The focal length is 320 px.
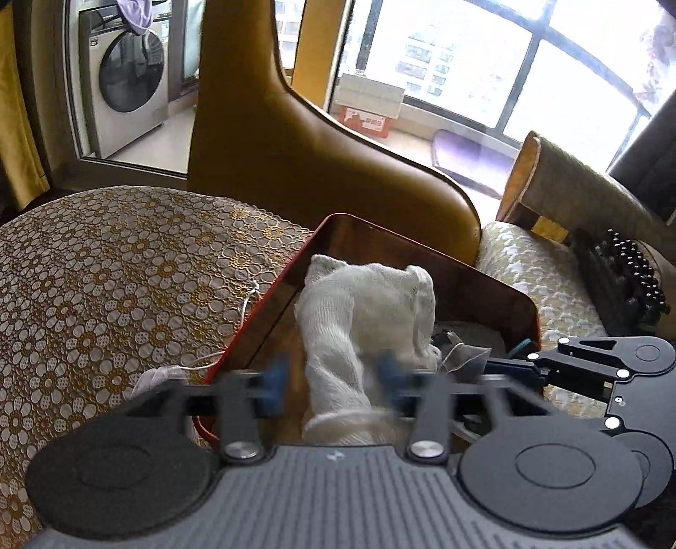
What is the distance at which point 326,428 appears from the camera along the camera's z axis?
0.10 meters

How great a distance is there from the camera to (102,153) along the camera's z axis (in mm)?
1140

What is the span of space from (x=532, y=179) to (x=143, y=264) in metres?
0.58

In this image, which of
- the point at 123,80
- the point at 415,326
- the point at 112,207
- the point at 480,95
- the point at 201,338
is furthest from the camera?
the point at 480,95

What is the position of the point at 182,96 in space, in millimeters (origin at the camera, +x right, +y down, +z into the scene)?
(-997, -1194, 1635)

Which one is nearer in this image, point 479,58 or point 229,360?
point 229,360

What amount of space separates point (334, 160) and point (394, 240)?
13.25 inches

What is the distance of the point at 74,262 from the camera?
0.22 metres

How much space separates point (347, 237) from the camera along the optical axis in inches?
9.23

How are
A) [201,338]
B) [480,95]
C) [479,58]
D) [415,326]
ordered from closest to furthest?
[415,326], [201,338], [479,58], [480,95]

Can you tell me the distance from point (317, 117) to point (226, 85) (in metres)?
0.18

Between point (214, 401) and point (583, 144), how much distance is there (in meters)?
2.76

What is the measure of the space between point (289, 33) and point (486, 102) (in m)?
1.47

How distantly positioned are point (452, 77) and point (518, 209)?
5.833 ft

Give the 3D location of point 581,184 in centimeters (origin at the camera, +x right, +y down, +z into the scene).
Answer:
(46.3, -17.9, 44.0)

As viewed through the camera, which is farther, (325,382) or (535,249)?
(535,249)

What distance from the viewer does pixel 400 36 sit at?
158.7 centimetres

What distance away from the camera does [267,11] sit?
0.39m

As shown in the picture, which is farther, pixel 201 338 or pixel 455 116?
pixel 455 116

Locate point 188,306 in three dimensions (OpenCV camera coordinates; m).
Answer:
(-0.110, 0.020, 0.219)

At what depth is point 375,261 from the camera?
0.24 m

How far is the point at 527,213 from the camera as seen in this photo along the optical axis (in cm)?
50.9

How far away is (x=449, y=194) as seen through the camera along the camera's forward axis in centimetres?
53.6
